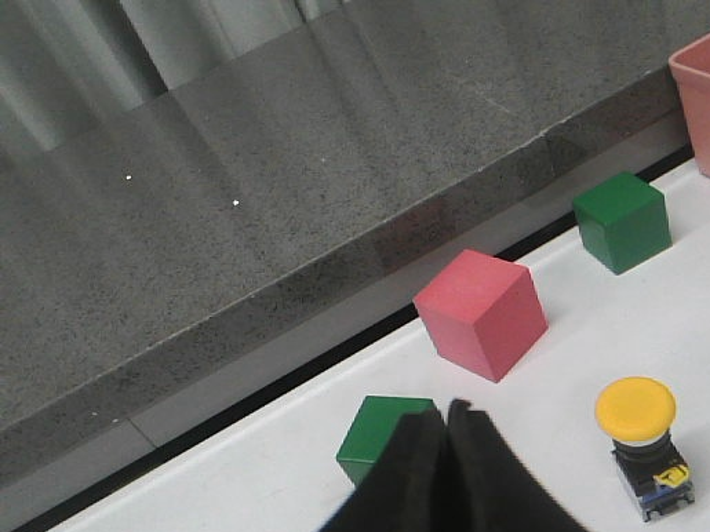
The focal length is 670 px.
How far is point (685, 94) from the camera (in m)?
0.513
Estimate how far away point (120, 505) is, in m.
0.511
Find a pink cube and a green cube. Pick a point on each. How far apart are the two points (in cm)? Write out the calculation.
Pink cube: pixel (479, 309), depth ~ 44.4 cm
Green cube: pixel (621, 214), depth ~ 48.3 cm
Offset across the image ~ 12.3 cm
Depth offset = 48.3 - 44.4 = 3.9 cm
Straight-line distance = sqrt(offset across the image**2 + depth offset**2) = sqrt(12.3**2 + 3.9**2) = 12.9 cm
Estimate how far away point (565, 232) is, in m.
0.573
